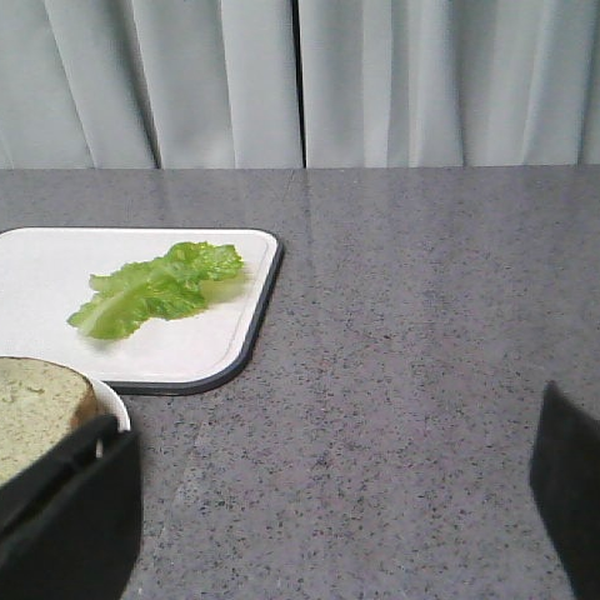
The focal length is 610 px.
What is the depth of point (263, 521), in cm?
34.5
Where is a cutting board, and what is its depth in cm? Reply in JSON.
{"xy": [5, 303], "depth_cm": 54.0}
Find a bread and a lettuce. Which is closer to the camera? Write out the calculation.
Bread: at (8, 406), depth: about 36.3 cm
Lettuce: at (161, 288), depth: about 51.9 cm
Comparison: 36.3 < 51.9
Closer: bread
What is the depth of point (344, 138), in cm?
77.3
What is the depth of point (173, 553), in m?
0.332
